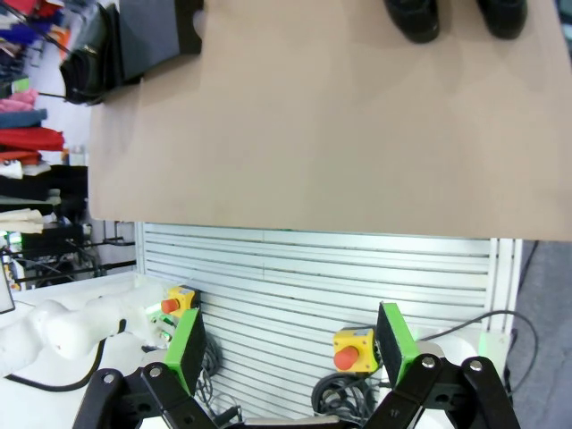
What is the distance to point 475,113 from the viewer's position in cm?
36.8

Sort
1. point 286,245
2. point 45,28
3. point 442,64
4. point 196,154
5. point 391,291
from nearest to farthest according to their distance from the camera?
point 442,64 → point 391,291 → point 196,154 → point 286,245 → point 45,28

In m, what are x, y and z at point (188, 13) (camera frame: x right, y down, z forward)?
(-0.207, -0.437, 0.568)

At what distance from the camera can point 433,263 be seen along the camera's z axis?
53.9 cm

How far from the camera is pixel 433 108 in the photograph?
1.305 ft

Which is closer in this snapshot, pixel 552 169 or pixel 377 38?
pixel 552 169

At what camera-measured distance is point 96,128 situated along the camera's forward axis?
86.9 cm

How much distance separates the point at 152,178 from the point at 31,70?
632.7cm

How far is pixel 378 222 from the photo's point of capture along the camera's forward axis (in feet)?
1.491

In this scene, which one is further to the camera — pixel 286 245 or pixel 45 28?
pixel 45 28

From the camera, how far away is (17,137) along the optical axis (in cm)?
133.3

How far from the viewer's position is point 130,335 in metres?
1.065

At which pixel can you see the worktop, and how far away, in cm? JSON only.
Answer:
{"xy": [340, 135], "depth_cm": 47.4}

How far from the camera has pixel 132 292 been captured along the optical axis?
2.835 ft

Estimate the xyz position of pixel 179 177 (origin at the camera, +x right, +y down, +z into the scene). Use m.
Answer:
(-0.228, -0.093, 0.665)

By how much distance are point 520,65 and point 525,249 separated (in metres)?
1.008

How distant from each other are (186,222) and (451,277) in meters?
0.533

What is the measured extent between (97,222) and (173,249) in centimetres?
226.7
